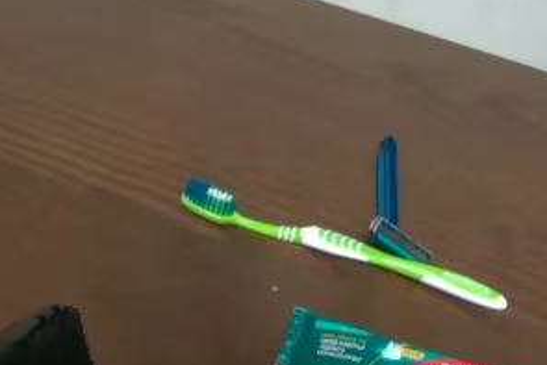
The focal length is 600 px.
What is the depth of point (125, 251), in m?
0.299
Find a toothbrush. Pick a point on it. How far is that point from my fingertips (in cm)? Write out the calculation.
Where the fingertips would meet: at (352, 333), depth ≈ 9.5 cm
Toothbrush: at (208, 201), depth ≈ 32.8 cm
Ahead = object depth - fingertip depth = 32.8 - 9.5 = 23.3 cm
Right of the fingertips ≈ -8.1 cm
Down from the fingertips ≈ 1.0 cm
Straight-line distance = sqrt(ahead^2 + right^2 + down^2) = sqrt(23.3^2 + (-8.1)^2 + 1.0^2) = 24.7 cm
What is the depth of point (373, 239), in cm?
34.3
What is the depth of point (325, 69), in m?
0.502
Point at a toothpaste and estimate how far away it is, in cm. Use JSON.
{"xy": [330, 351], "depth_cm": 26.8}
